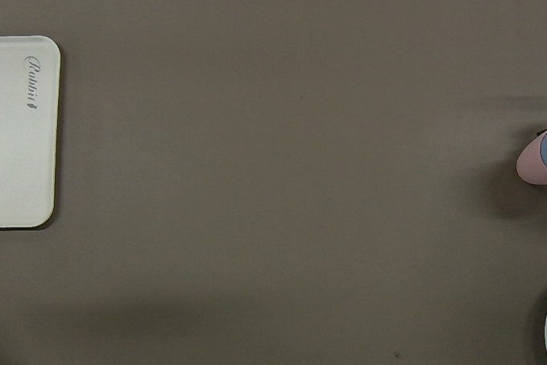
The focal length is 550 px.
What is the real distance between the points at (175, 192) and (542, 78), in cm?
61.3
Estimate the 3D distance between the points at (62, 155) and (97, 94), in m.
0.111
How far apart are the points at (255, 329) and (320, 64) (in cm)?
43.0
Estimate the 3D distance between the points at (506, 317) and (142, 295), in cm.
55.7
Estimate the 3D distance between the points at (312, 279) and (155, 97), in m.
0.381
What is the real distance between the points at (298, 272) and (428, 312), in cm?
20.8
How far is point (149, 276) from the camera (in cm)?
84.8
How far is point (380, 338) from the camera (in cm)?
84.0
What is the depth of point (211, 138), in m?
0.878
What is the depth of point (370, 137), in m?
0.876
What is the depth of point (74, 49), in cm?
88.6
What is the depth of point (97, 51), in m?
0.887
